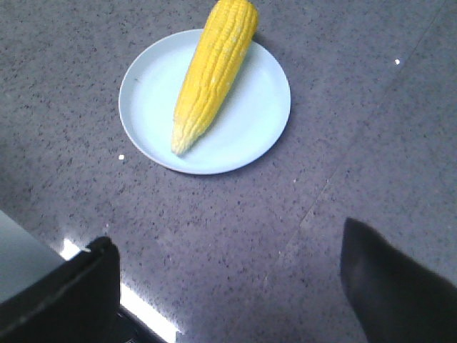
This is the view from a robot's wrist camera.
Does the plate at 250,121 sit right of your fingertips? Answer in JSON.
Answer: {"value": true}
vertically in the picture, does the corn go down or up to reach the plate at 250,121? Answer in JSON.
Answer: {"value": "down"}
